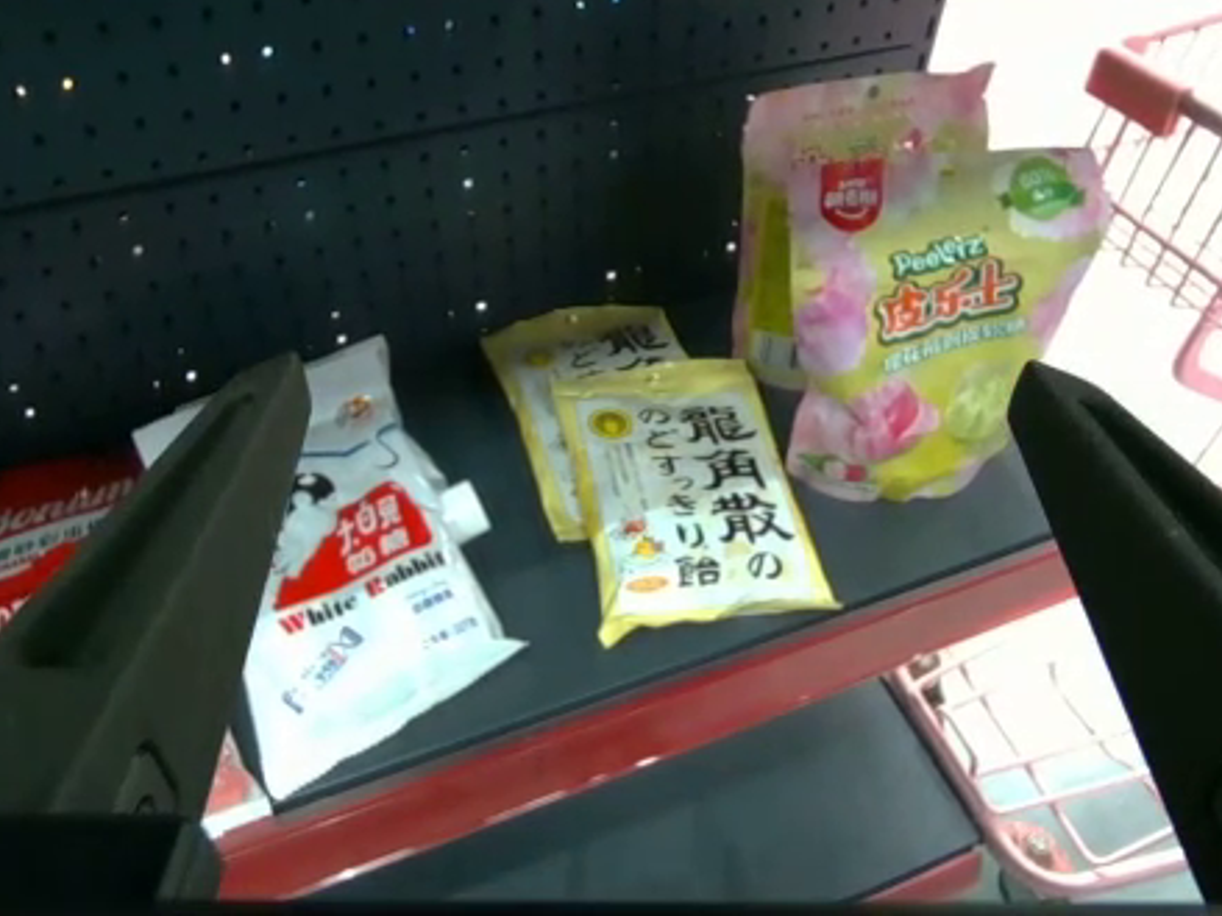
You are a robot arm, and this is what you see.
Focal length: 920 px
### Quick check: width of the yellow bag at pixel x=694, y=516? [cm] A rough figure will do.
12 cm

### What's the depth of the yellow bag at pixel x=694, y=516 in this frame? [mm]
518 mm

